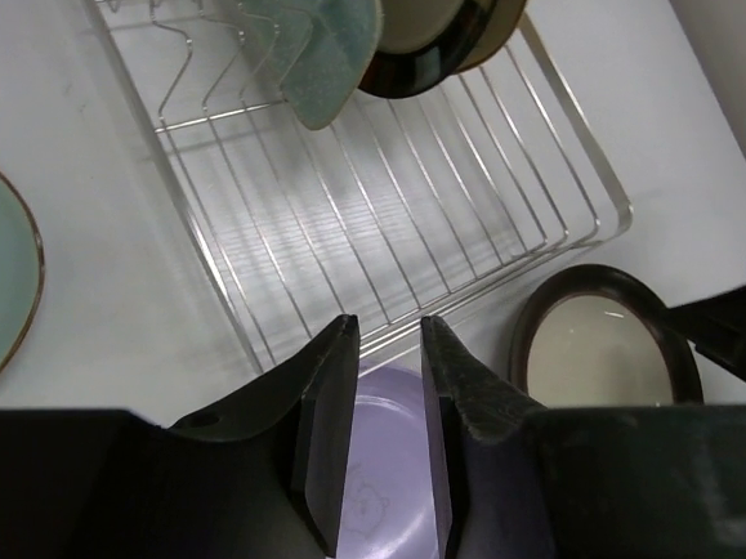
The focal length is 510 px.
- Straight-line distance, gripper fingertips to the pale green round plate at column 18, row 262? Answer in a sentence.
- Right now, the pale green round plate at column 18, row 262 is 277 millimetres from the gripper tips.
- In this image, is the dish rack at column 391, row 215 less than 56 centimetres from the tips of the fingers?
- Yes
